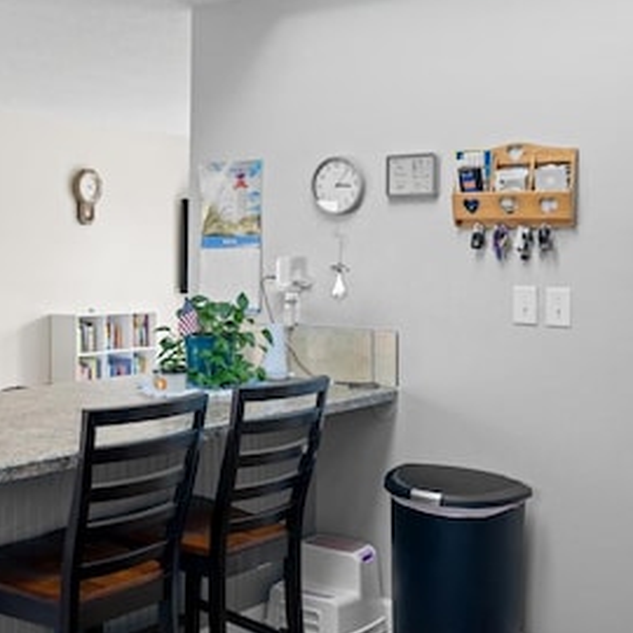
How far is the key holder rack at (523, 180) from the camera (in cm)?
311.3
